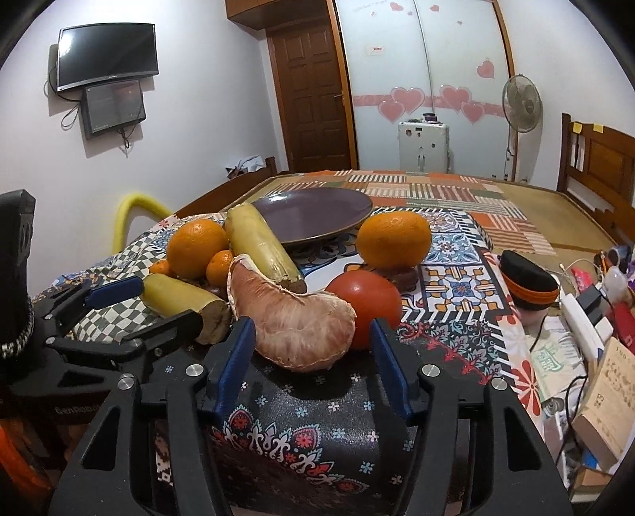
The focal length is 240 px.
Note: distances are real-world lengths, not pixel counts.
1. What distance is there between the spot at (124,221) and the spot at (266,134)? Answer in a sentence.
The vector from the spot at (124,221) to the spot at (266,134) has a length of 1.960 metres.
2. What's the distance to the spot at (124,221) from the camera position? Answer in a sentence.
The camera is separated from the spot at (124,221) by 1.054 metres.
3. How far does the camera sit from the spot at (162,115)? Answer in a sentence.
The spot at (162,115) sits 1.189 metres from the camera.
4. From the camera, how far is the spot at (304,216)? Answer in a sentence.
The range from the camera to the spot at (304,216) is 0.324 metres.
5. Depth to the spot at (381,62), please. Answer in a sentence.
The camera sees the spot at (381,62) at a depth of 1.465 metres.
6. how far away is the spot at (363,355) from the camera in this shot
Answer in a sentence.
The range from the camera to the spot at (363,355) is 0.142 metres.
